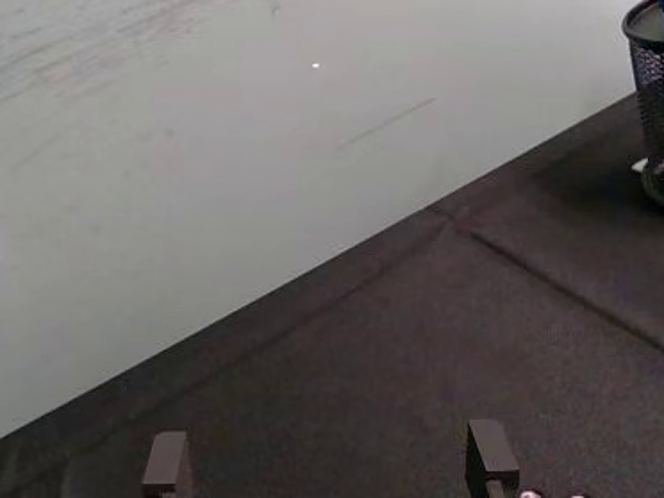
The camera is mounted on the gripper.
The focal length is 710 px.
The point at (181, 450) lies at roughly 17.2 cm from the camera.
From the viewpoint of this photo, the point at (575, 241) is 38.3 cm away.
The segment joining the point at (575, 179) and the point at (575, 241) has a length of 6.6 cm.
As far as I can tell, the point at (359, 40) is 69.0 cm from the camera.
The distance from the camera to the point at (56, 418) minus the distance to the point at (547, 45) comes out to -35.0 cm.
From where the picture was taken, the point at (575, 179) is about 43.3 cm away.
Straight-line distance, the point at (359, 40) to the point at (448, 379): 44.6 cm.
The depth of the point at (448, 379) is 33.4 cm.
